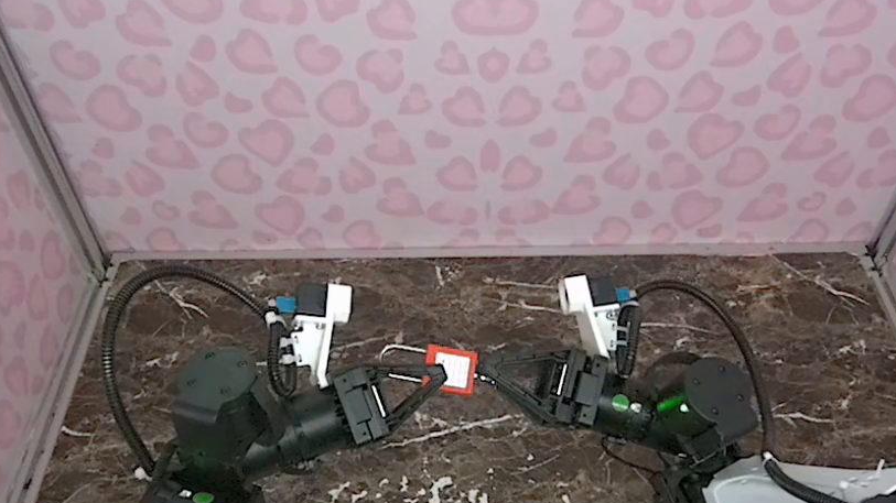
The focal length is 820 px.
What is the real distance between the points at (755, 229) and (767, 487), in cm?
70.5
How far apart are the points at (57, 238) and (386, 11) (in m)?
0.579
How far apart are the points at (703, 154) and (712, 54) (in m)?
0.157
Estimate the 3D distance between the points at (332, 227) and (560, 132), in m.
0.364
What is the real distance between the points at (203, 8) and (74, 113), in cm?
24.6
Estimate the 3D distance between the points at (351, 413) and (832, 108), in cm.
80.5
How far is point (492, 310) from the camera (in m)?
1.162
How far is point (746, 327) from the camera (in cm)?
114.1
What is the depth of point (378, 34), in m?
1.005
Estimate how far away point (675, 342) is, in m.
1.122
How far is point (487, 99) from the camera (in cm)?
107.4
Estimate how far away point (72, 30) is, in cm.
98.9
